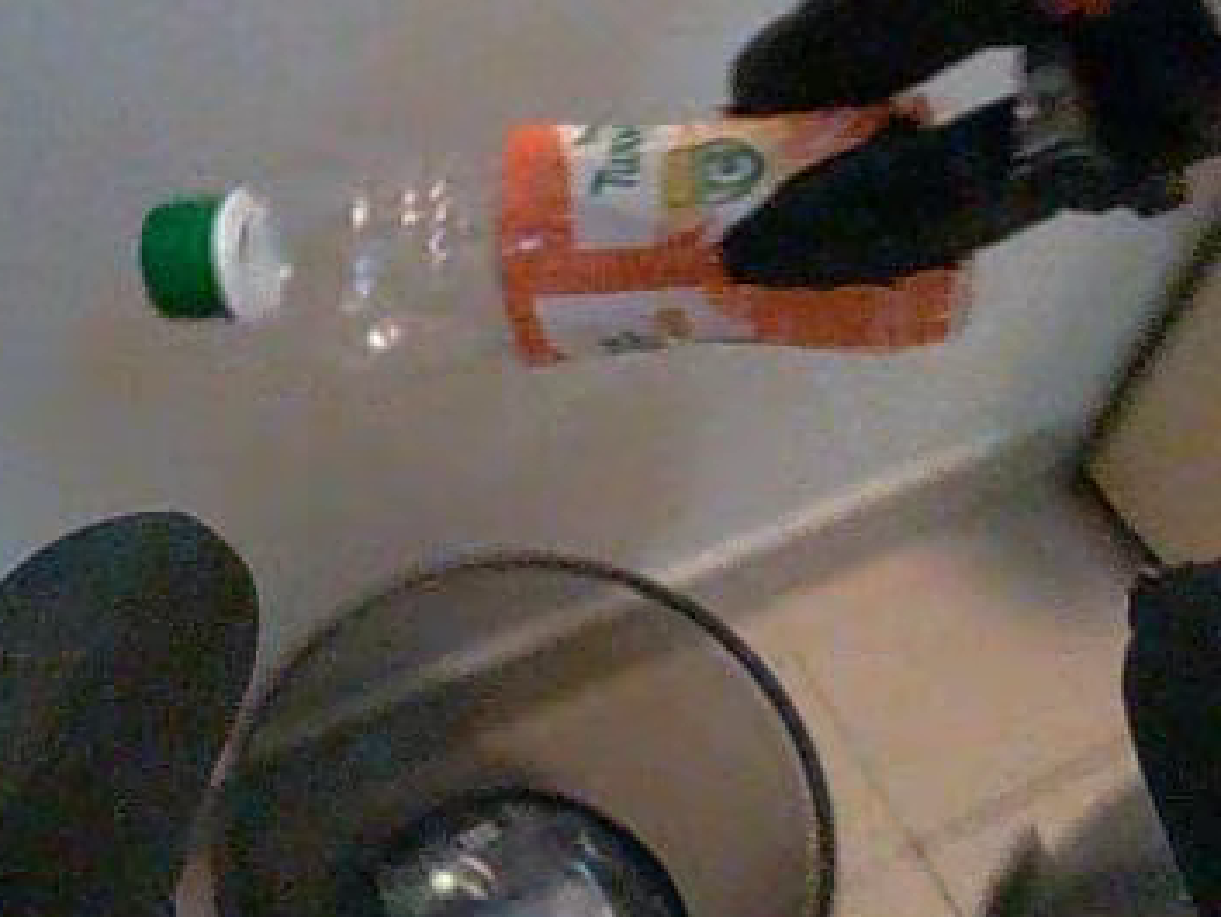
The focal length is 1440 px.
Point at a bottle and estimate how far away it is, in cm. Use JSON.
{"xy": [568, 261], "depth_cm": 30.9}
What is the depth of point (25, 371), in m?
0.49
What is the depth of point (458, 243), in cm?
31.9
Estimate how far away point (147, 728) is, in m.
0.08
